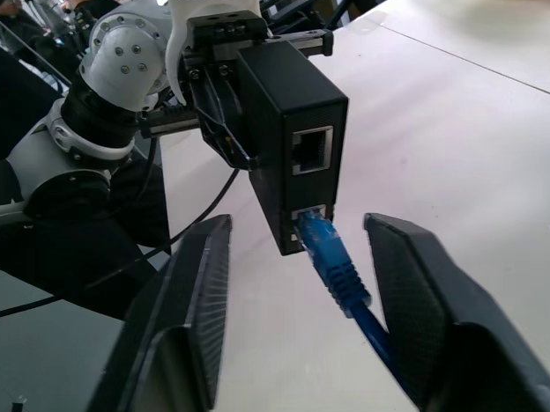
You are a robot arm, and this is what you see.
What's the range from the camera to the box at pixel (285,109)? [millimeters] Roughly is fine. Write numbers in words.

Eighty-five millimetres.

